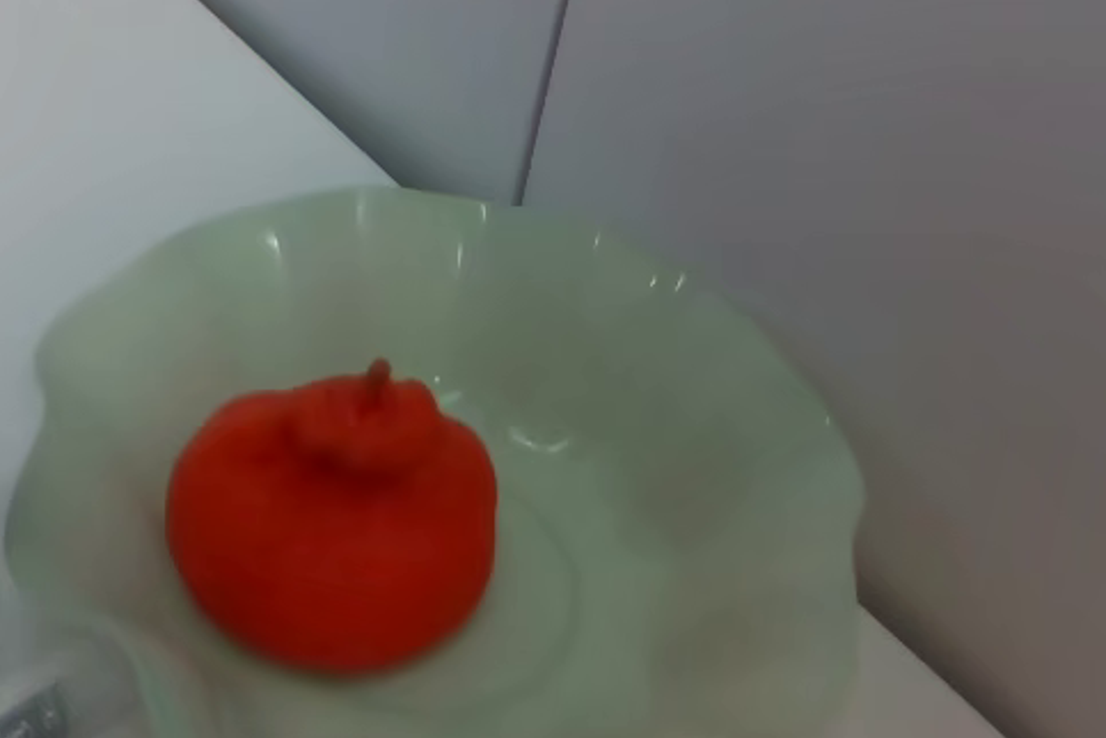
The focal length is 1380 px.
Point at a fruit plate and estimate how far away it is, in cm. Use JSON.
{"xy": [662, 631], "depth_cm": 37.7}
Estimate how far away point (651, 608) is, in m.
0.384
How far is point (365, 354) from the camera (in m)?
0.420
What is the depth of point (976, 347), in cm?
35.8
